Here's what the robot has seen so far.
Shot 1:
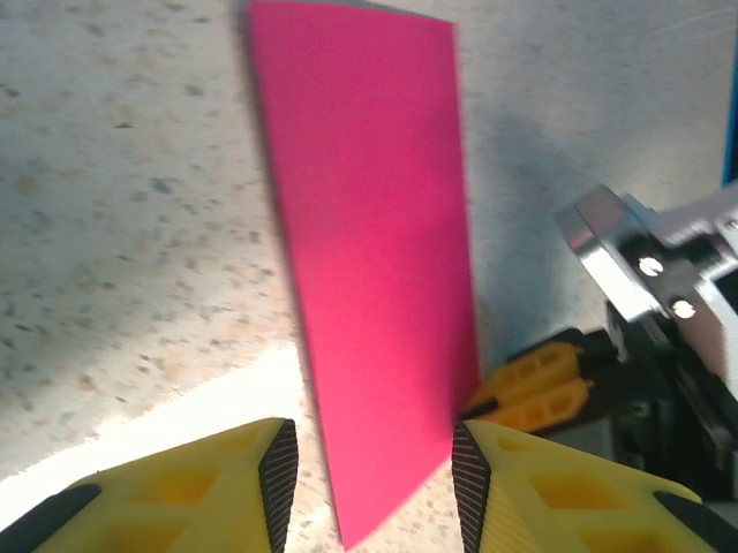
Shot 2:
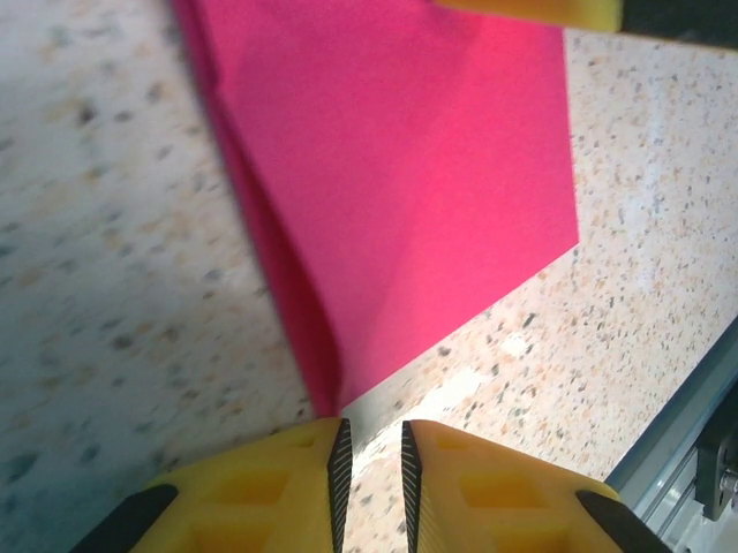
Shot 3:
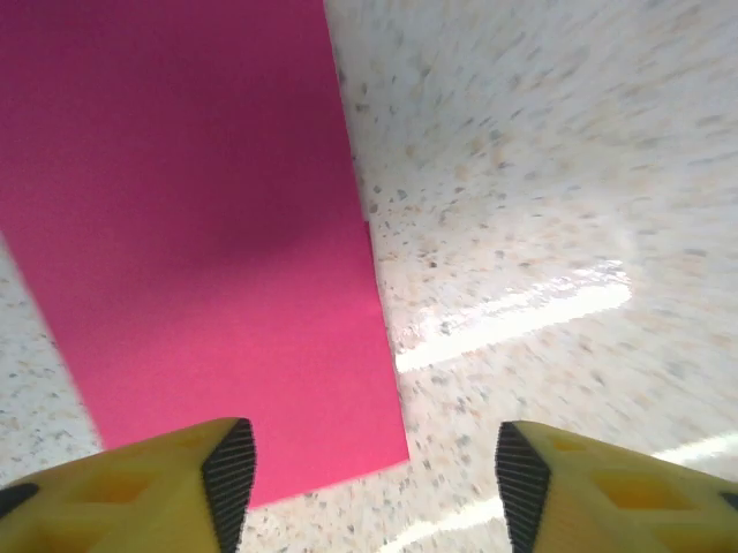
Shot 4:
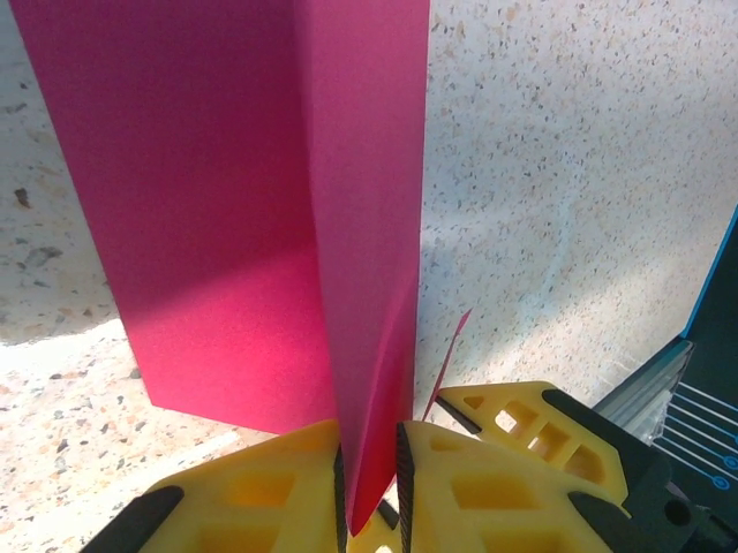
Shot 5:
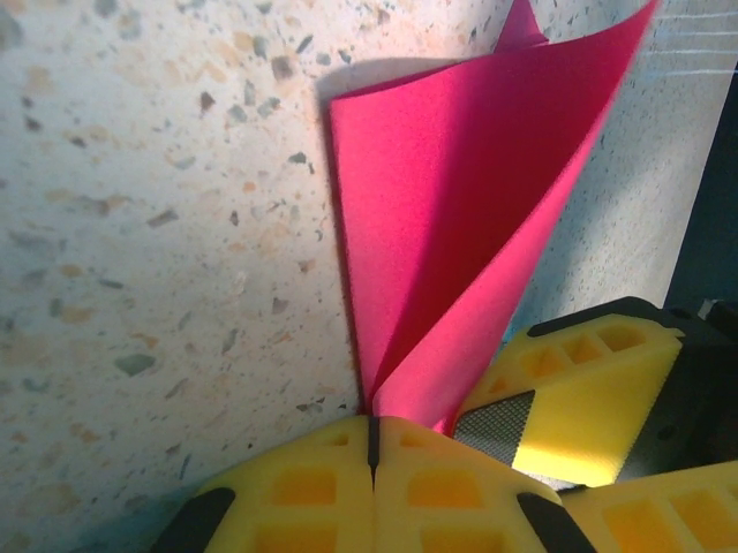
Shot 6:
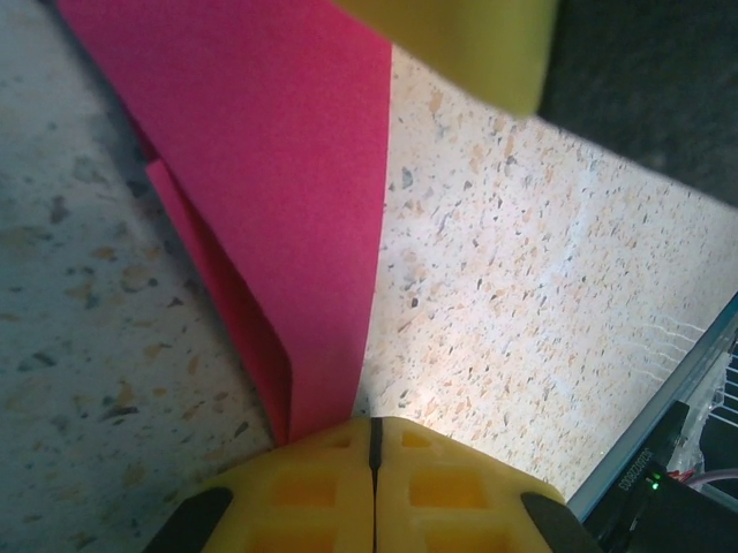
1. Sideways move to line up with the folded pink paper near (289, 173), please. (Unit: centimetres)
1.1 cm to the left
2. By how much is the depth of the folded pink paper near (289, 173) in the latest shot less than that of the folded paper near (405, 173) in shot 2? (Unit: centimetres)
3.3 cm
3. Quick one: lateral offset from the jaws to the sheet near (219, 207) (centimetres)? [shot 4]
3.6 cm to the left
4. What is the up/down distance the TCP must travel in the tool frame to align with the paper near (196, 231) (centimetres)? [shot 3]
1.8 cm up
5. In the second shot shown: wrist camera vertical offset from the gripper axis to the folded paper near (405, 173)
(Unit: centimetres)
5.0 cm up
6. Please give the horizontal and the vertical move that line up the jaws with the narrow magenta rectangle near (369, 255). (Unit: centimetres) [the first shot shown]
0.3 cm to the left, then 0.5 cm up
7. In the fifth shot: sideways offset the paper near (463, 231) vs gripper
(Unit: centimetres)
1.7 cm to the right
